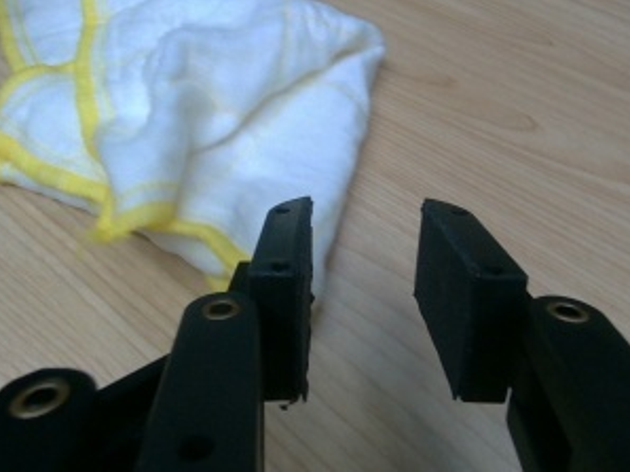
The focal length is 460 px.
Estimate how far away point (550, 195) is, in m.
0.18
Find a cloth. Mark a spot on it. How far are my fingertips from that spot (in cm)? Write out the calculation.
Where the fingertips would meet: at (357, 244), depth ≈ 11.2 cm
Cloth: at (191, 113), depth ≈ 16.1 cm
Forward = object depth - fingertip depth = 16.1 - 11.2 = 4.9 cm
Right of the fingertips ≈ -5.4 cm
Down from the fingertips ≈ -4.3 cm
Distance = √(forward² + right² + down²) = √(4.9² + (-5.4)² + (-4.3)²) = 8.5 cm
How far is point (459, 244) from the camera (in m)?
0.08
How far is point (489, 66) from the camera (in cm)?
22.3
